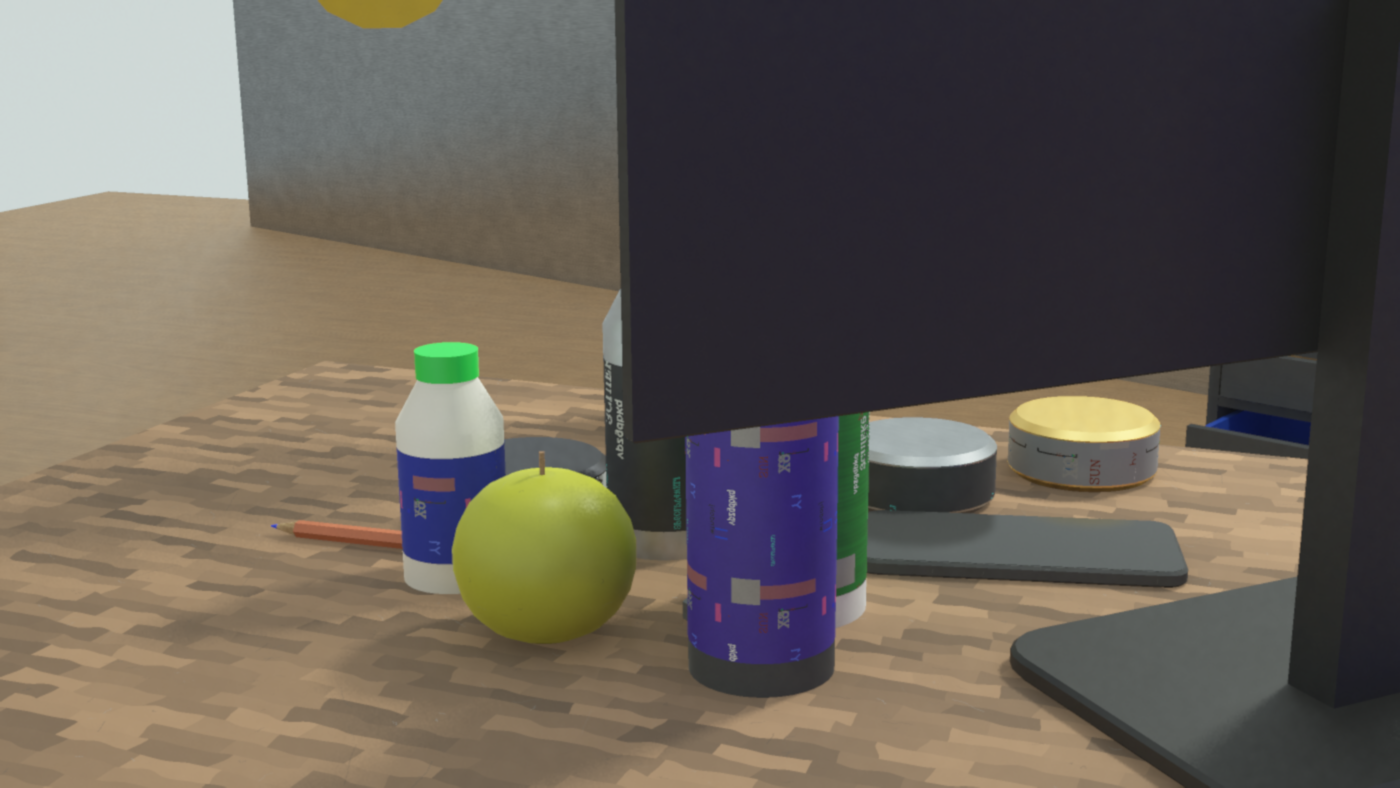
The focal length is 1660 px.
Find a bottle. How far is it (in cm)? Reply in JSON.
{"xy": [443, 459], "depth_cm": 77.4}
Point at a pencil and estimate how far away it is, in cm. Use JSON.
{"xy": [343, 533], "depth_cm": 85.7}
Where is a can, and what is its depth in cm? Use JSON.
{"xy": [930, 466], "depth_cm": 87.7}
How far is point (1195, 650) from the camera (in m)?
0.697
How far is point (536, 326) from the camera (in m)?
4.252
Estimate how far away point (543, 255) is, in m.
4.856
